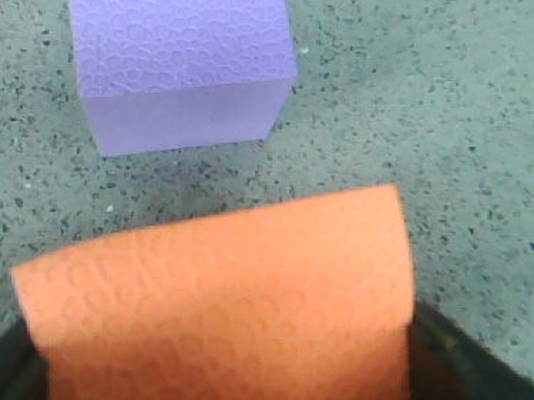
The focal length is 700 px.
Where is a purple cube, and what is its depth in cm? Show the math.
Location: (178, 14)
Edges: (73, 29), (284, 8)
Size in pixels = sqrt((284 - 73)^2 + (29 - 8)^2) = 212 px
Real size ≈ 5.9 cm
Depth = focal length * real size / size in pixels = 700 * 5.9 / 212 = 19.5 cm
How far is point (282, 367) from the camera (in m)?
0.102
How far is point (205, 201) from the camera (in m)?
0.243
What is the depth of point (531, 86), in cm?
26.4
